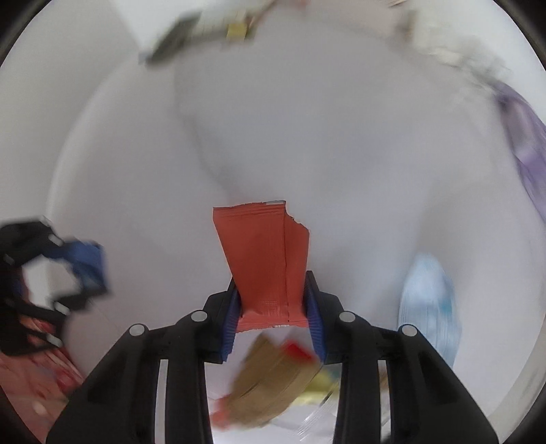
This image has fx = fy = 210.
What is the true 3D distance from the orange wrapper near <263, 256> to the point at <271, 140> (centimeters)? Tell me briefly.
roughly 17.4 cm
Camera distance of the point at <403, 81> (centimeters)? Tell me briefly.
Its depth is about 23.3 cm.
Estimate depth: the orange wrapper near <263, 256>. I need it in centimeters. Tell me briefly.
Somewhere near 9.8 cm.
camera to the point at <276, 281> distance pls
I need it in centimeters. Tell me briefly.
9.7 cm or so.
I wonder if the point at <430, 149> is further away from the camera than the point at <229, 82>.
no
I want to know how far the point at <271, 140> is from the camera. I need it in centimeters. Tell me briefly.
It's roughly 23.0 cm from the lens.
